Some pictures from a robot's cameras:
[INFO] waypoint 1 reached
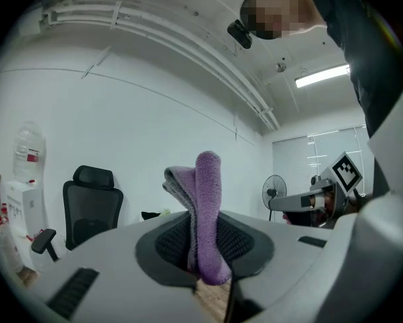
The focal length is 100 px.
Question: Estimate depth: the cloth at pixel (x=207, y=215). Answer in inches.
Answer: 3.3 inches

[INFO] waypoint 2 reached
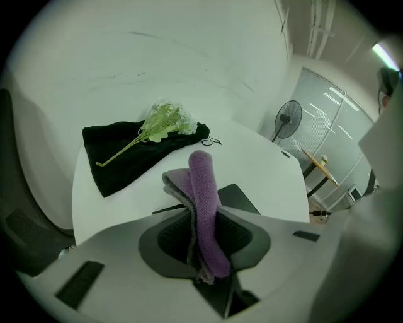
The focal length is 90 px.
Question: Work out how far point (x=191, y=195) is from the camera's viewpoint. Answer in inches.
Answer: 3.9 inches

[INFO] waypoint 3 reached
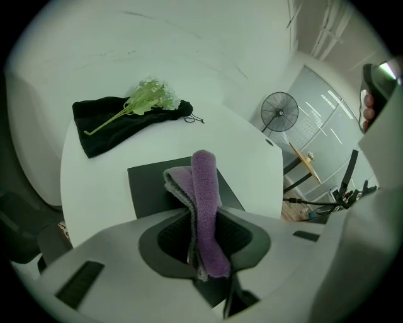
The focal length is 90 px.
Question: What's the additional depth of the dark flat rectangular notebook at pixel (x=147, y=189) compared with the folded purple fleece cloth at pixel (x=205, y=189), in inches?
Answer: 0.8 inches

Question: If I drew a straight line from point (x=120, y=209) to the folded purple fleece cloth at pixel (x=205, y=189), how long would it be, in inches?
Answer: 4.5 inches

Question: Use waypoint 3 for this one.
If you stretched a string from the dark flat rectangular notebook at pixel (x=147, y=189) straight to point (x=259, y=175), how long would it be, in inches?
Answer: 10.9 inches

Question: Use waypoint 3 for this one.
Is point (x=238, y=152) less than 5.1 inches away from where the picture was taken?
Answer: No

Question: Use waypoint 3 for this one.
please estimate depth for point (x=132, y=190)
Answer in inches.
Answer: 4.2 inches

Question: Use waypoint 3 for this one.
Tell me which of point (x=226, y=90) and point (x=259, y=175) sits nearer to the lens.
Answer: Point (x=259, y=175)

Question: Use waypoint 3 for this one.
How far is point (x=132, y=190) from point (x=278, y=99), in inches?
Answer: 95.8 inches

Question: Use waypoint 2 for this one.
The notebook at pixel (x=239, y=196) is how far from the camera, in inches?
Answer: 6.1 inches

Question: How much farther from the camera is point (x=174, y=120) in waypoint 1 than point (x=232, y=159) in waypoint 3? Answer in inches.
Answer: 37.2 inches

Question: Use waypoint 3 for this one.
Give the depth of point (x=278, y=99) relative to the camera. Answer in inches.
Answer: 55.1 inches

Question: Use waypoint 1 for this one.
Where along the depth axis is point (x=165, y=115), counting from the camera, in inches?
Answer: 44.4 inches

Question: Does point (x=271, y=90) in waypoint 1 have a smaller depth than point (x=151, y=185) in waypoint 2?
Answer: No

